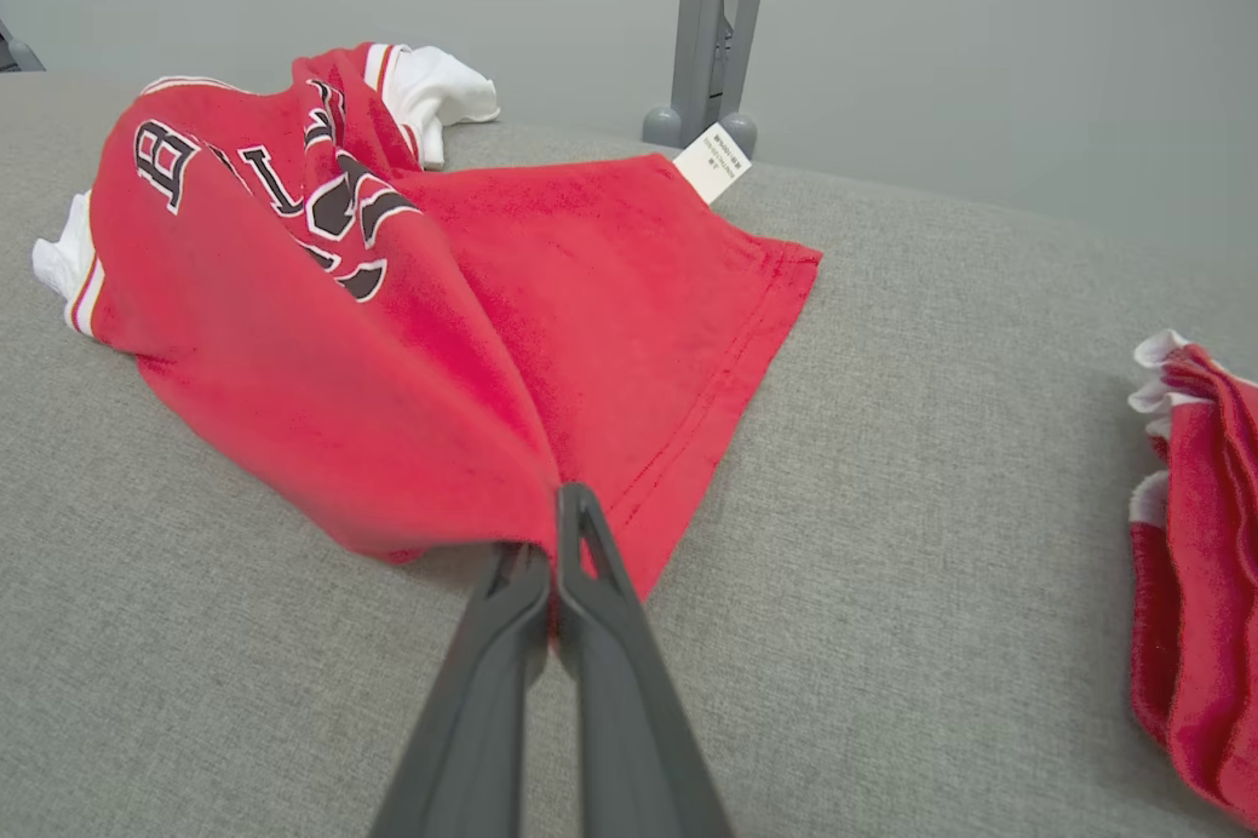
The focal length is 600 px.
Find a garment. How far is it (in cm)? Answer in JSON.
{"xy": [553, 321], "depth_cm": 22.2}
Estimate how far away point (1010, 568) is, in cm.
18.4
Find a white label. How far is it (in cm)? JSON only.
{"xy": [710, 161], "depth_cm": 26.2}
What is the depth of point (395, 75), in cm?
34.7
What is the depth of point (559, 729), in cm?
16.2
